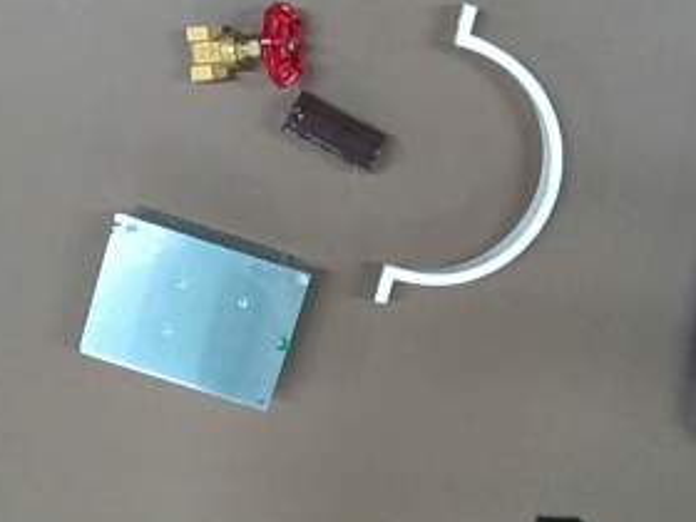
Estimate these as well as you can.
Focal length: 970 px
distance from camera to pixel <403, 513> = 27.4 inches
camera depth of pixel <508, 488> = 27.2 inches
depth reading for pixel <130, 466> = 27.1 inches
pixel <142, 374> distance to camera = 26.4 inches
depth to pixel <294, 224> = 25.4 inches
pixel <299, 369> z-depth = 26.4 inches
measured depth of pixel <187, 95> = 24.6 inches
